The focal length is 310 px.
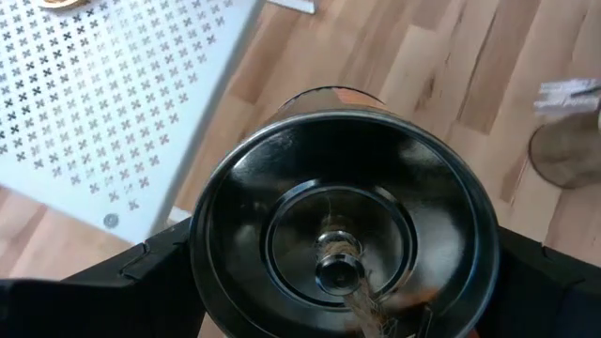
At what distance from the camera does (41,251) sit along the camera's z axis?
14.19 inches

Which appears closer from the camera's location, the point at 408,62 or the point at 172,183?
the point at 172,183

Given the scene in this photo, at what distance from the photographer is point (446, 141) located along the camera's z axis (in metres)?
0.347

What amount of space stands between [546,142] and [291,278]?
355 mm

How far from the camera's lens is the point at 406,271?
75 millimetres

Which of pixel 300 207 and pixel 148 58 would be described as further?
pixel 148 58

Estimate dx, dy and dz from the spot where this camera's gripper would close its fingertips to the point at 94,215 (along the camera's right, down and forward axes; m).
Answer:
(-0.149, 0.010, 0.091)

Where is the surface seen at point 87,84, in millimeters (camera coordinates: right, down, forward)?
(-159, -64, 222)

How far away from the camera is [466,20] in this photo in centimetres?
37.4

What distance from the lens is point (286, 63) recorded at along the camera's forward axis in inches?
15.06

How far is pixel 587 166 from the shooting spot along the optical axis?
0.282 m

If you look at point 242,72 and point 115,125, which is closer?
point 115,125

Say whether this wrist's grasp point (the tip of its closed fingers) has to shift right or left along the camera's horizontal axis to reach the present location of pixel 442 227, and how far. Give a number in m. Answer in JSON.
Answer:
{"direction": "right", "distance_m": 0.023}

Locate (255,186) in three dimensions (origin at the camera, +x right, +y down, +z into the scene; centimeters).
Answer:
(-1.1, 0.4, 7.2)

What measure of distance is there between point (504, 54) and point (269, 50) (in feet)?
0.939

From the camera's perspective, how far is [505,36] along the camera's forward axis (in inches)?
14.39

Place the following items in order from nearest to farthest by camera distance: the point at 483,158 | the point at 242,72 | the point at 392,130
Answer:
the point at 392,130
the point at 483,158
the point at 242,72

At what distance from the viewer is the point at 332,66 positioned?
1.236 ft

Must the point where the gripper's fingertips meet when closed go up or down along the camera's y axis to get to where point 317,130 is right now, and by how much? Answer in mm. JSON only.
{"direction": "up", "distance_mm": 28}

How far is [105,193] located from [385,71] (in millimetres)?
318

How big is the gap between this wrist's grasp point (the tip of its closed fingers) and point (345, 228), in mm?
38

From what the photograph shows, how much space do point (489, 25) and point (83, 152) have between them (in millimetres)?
447

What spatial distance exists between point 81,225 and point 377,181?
413 millimetres

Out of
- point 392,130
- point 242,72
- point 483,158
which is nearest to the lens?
point 392,130

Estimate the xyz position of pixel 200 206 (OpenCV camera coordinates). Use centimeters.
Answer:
(-2.5, 0.9, 7.5)

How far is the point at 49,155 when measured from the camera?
21.3cm

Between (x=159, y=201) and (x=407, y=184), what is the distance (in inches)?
6.93
